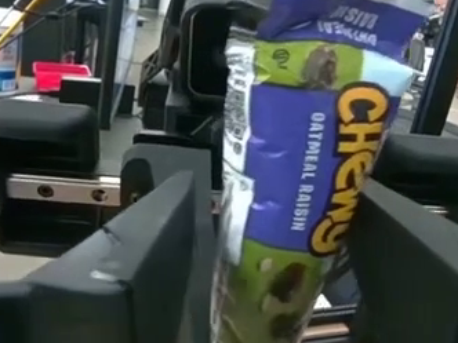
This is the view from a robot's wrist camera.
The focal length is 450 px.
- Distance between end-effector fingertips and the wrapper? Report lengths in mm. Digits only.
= 44
